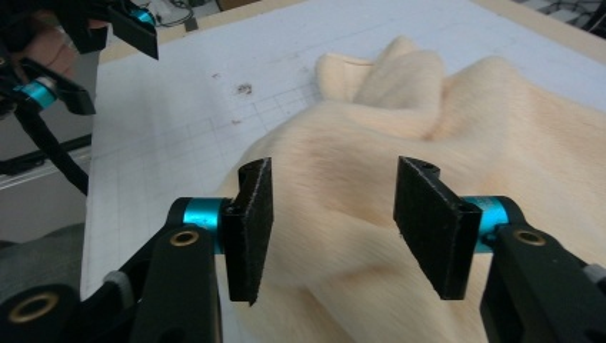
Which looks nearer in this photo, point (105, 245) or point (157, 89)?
point (105, 245)

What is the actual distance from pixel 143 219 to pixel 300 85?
0.206 m

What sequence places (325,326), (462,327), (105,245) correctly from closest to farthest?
(462,327), (325,326), (105,245)

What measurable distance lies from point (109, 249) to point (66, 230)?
0.520 ft

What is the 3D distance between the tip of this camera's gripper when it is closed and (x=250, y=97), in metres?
0.250

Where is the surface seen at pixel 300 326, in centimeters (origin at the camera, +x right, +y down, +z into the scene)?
(-0.1, 8.7, 17.4)

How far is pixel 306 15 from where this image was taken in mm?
455

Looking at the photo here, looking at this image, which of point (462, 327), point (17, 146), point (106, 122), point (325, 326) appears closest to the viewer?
point (462, 327)

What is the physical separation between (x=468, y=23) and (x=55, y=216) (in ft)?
4.115

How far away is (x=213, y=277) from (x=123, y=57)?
1.579 ft

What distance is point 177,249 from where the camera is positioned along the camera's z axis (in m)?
0.062

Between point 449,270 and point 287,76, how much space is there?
12.45 inches

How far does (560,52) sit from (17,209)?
148.2 centimetres

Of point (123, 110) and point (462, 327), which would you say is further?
point (123, 110)

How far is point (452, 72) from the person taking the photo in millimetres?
327

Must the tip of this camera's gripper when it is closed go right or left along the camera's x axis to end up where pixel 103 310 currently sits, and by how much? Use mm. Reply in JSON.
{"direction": "left", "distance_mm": 46}

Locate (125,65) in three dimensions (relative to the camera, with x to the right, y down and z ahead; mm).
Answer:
(-243, -145, 423)

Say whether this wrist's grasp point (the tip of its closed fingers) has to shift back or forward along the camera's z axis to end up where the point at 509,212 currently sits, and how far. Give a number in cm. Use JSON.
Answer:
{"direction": "back", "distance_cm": 3.7}

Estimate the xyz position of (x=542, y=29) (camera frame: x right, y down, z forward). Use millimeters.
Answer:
(283, -168, 364)

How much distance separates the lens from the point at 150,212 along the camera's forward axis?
25.3 cm

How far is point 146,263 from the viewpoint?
0.220 feet

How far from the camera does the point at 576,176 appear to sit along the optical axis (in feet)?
0.707

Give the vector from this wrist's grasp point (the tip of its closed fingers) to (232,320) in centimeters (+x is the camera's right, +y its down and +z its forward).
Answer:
(-5.2, 8.6, 7.8)

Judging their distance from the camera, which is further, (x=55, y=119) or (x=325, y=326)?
(x=55, y=119)

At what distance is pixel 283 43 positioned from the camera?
406 mm

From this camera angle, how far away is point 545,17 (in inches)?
15.22

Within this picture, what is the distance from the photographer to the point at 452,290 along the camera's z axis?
75 mm
